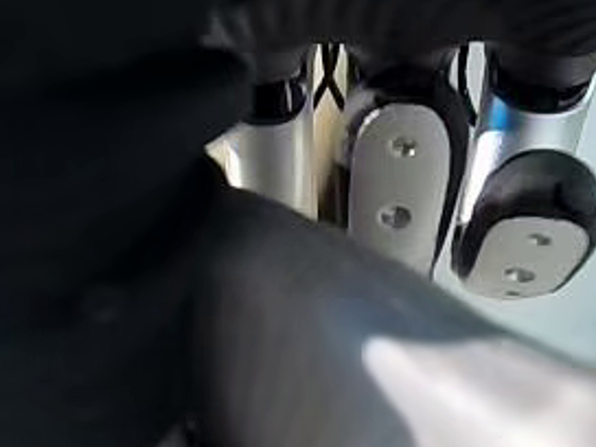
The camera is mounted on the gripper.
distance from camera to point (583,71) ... 10 cm
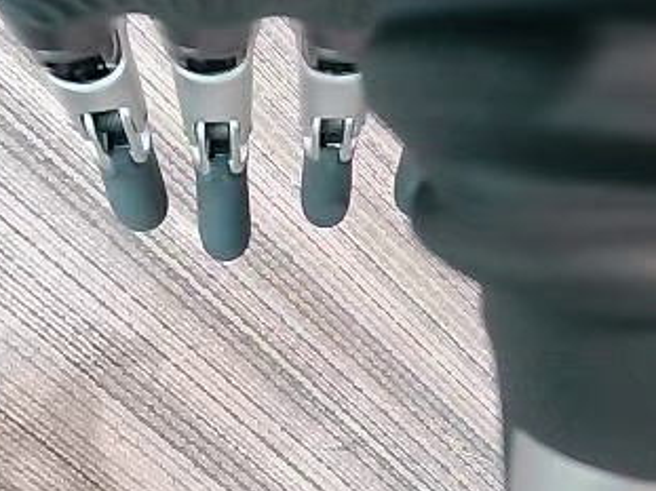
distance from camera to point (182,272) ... 42 cm
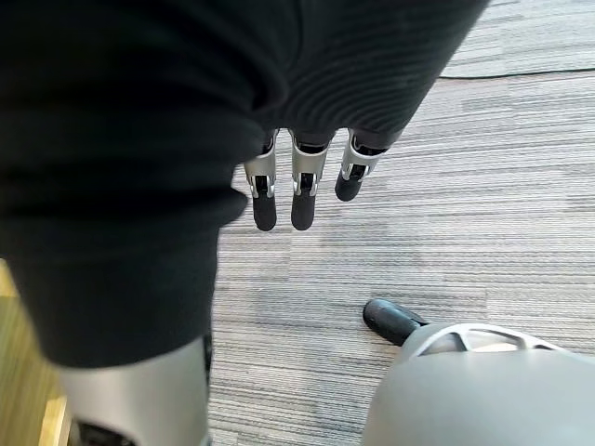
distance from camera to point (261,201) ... 14 cm
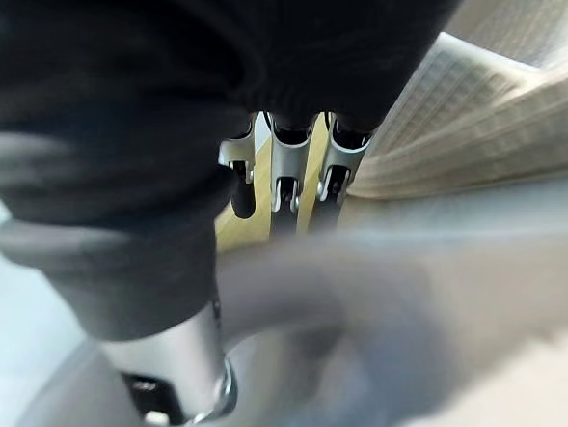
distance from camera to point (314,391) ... 13 cm
